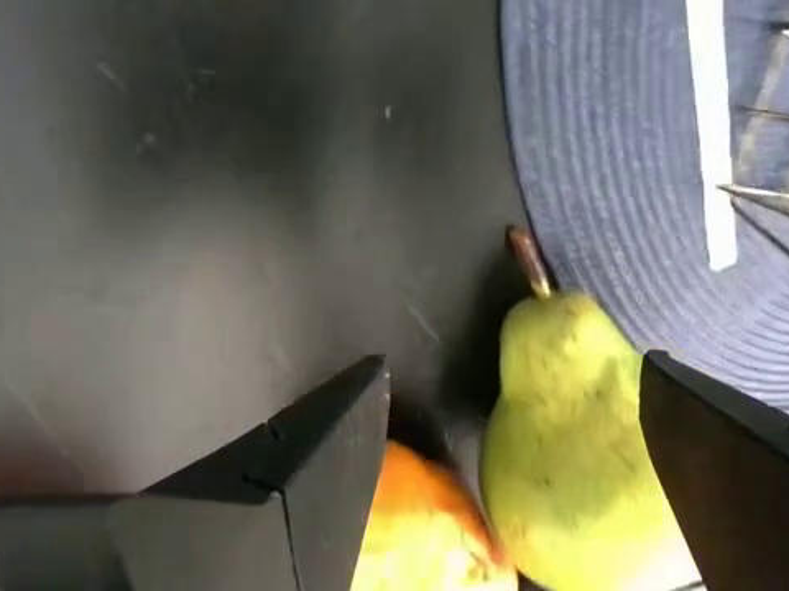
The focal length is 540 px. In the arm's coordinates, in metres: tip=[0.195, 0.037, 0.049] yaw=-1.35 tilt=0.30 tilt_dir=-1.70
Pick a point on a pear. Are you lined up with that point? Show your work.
Pear: at (582, 519)
Spot straight below the gripper: (454, 268)
Gap right in the image: about 0.017 m
Gap up in the image: about -0.044 m
Image right, in the arm's axes = (cos(yaw), sin(yaw)) = (cos(-1.35), sin(-1.35)) = (0.219, -0.976)
Image up, in the arm's axes = (-sin(yaw), cos(yaw)) = (0.976, 0.219)
Move = gap right * image right + gap up * image up = 0.017 * (0.219, -0.976) + (-0.044) * (0.976, 0.219) = (-0.039, -0.026) m
New position = tip + move = (0.195, 0.037) + (-0.039, -0.026) = (0.156, 0.011) m
Length of the move = sqrt((-0.039)^2 + (-0.026)^2) = 0.047 m
Lined up (within 0.02 m)? 0.047 >= 0.02, so no
